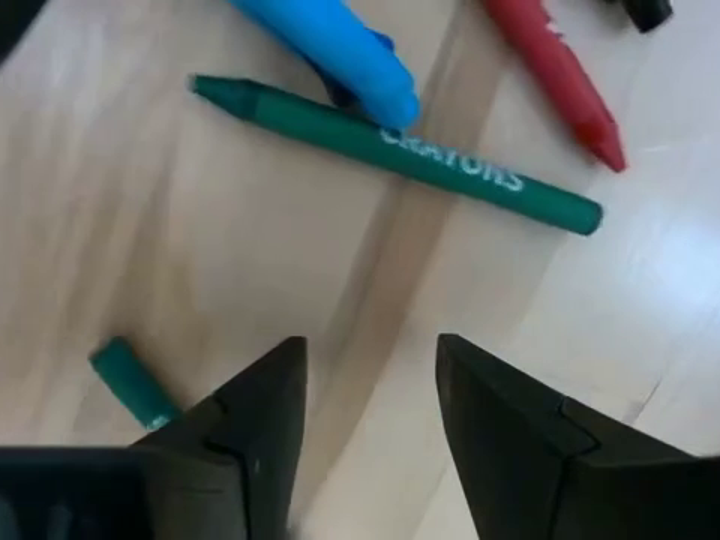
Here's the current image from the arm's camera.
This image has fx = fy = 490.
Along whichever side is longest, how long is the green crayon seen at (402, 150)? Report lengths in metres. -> 0.090 m
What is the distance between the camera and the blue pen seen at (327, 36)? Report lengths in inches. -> 3.2 in
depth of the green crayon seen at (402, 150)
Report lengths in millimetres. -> 95 mm
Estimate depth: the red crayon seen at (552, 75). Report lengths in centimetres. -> 9.6 cm
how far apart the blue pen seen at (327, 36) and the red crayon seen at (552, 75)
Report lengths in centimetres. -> 4.8 cm
